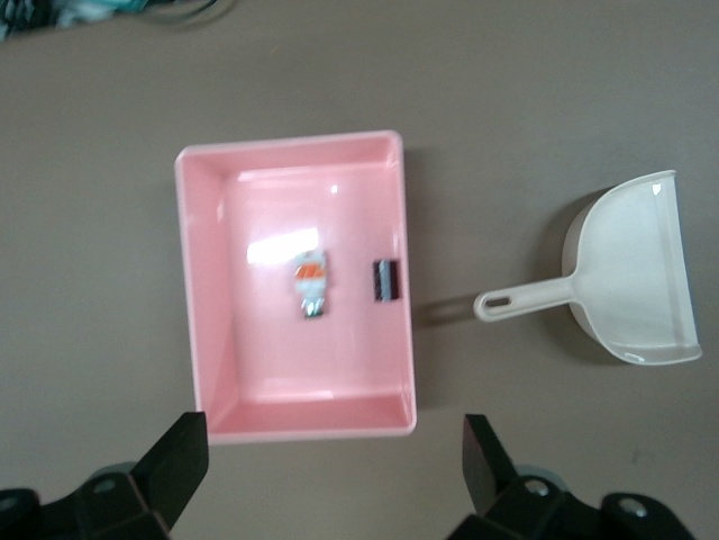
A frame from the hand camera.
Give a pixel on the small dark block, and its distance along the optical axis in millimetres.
(387, 280), 542 mm

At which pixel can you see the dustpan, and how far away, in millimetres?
(629, 270), 542 mm

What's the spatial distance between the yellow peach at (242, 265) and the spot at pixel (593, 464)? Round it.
Not in the image

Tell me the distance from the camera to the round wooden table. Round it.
Not in frame

